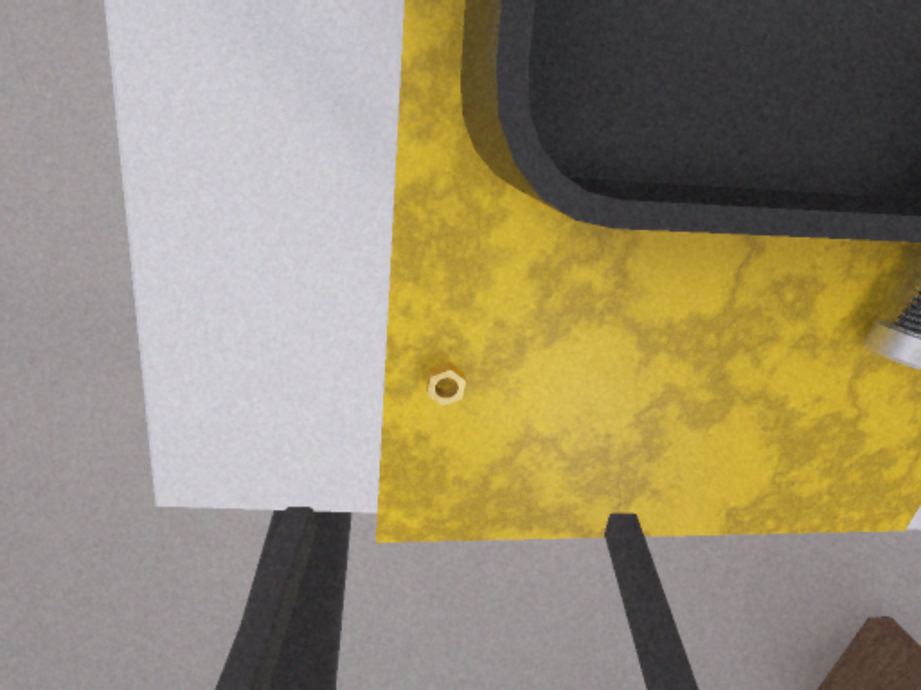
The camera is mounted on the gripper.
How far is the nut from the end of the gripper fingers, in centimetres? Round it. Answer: 10 cm
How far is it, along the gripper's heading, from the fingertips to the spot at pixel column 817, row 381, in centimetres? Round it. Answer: 12 cm
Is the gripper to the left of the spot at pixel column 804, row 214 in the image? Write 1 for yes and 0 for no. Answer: 1
